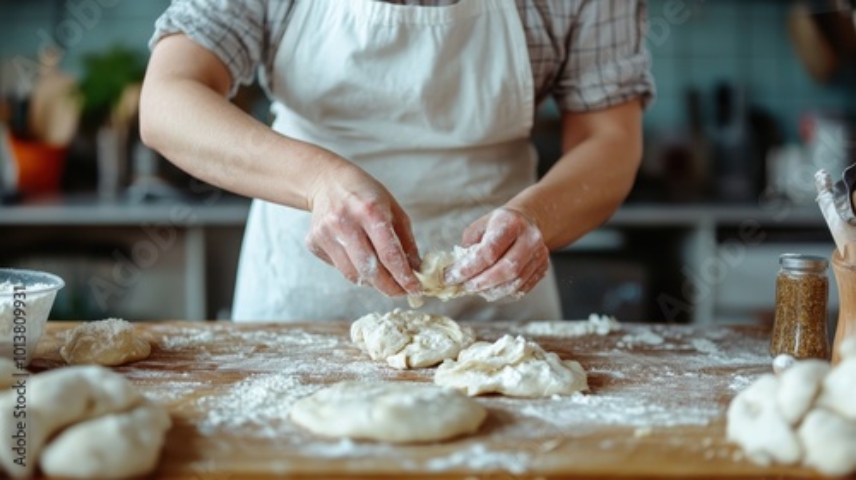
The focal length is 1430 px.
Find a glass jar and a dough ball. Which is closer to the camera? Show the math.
Glass jar: at (802, 307), depth: about 143.3 cm
Dough ball: at (387, 412), depth: about 119.6 cm
Comparison: 119.6 < 143.3
Closer: dough ball
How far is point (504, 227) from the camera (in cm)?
143.6
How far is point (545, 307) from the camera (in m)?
1.774
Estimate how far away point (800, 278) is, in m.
1.427
